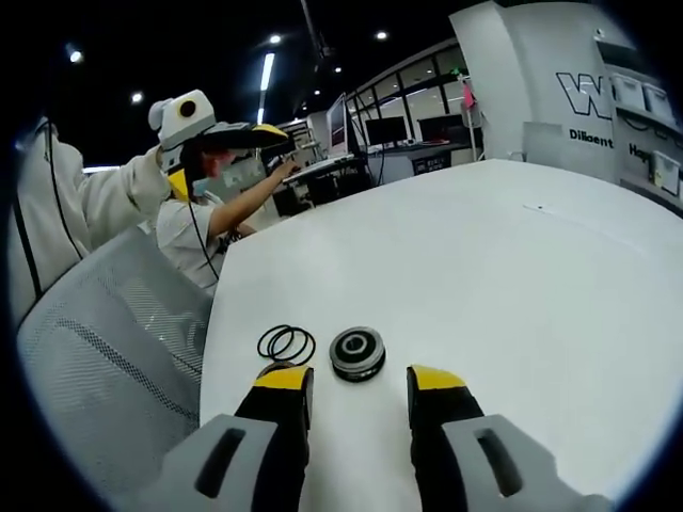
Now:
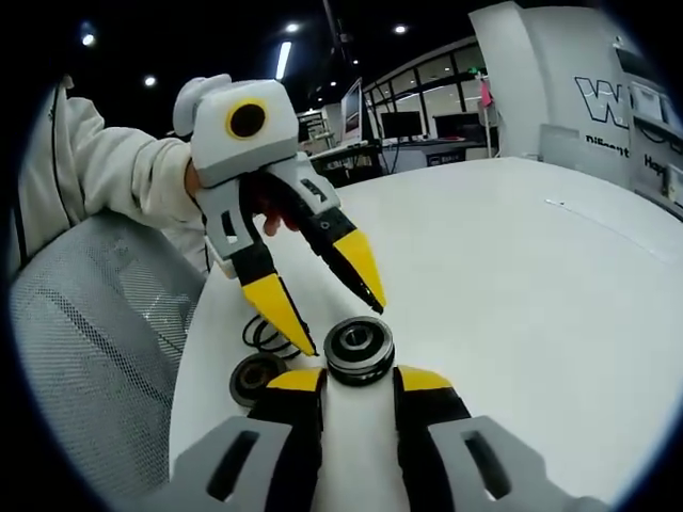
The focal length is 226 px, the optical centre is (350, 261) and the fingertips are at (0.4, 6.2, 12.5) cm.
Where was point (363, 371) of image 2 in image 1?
[361, 369]
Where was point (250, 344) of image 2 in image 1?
[265, 355]
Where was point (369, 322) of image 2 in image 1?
[364, 331]
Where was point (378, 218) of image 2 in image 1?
[368, 230]
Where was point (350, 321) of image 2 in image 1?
[349, 331]
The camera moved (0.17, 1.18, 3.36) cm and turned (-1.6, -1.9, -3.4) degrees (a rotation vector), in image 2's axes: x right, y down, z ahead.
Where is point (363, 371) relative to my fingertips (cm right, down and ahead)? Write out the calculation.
In image 1: (361, 369)
Lens distortion: small
Corrected for the turn = (361, 369) rotated by (1.6, 1.9, 3.4) degrees = (362, 362)
Shift in y = 362 - 371 = -9 px, too small to triangulate
Estimated depth ~ 11.1 cm
Right of the camera ~ 0.7 cm
Down from the camera ~ 5.9 cm
Offset = (right, down, depth) - fingertips = (0.7, 5.9, 11.1) - (0.4, 6.2, 12.5) = (0.3, -0.3, -1.4) cm
Between the fingers? yes
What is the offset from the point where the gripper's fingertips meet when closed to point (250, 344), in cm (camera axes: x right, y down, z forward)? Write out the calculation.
In image 1: (265, 355)
Lens distortion: large, but it mostly cancels out here
Corrected for the turn = (265, 355) rotated by (1.6, 1.9, 3.4) degrees = (269, 342)
Shift in x = 269 - 250 = 19 px
Pixels from centre = 269 - 350 = -81 px
Depth = (focal length * move right - pixels from centre * move ahead) / shift = (226 * 0.17 - (-81) * 3.36) / 19 = (38.42 - (-272.16)) / 19 = 310.58 / 19 = 16.3 cm
Right of the camera ~ -8.2 cm
Down from the camera ~ 6.7 cm
Offset = (right, down, depth) - fingertips = (-8.2, 6.7, 16.3) - (0.4, 6.2, 12.5) = (-8.6, 0.5, 3.8) cm
Between the fingers? no
